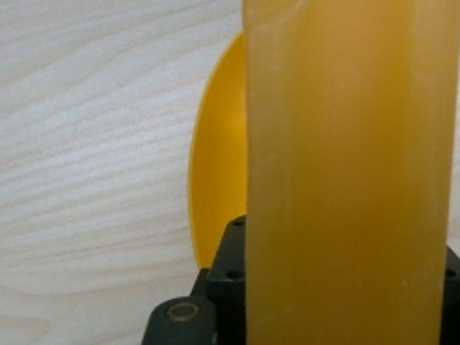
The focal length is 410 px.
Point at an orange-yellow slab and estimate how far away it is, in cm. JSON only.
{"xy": [352, 53], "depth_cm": 5.7}
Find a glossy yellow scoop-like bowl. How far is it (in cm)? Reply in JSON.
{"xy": [216, 155], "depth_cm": 15.0}
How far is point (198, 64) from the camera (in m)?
0.199
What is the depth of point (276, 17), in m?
0.058
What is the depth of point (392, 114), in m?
0.059
